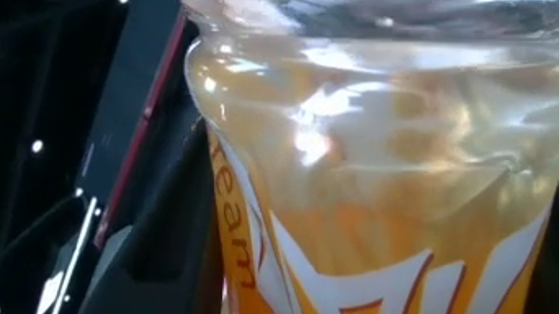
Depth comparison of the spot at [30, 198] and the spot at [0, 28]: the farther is the spot at [30, 198].
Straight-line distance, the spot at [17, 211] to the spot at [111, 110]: 2.27 m.
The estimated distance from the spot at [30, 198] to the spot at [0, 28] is 1.58 m.
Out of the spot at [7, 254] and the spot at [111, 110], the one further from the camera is the spot at [7, 254].
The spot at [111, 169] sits 2.27 m from the camera.
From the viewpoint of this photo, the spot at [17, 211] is 3.99 m away.
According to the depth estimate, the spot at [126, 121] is 2.15 m from the camera.
